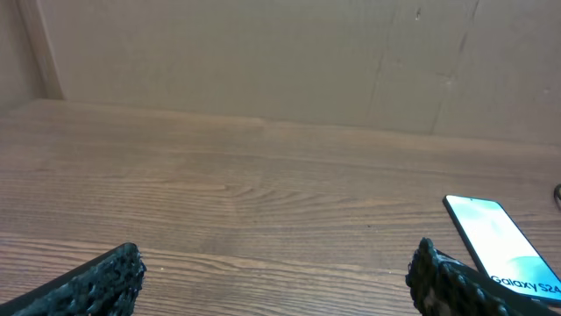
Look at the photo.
Operator: Gripper-to-phone at (507, 258) alignment offset, please.
Robot: 25.4 cm right, 16.8 cm down
Operator: How far forward along the approach axis does the phone at (507, 258) sit relative to the gripper's fingertips?
Robot: approximately 16.5 cm
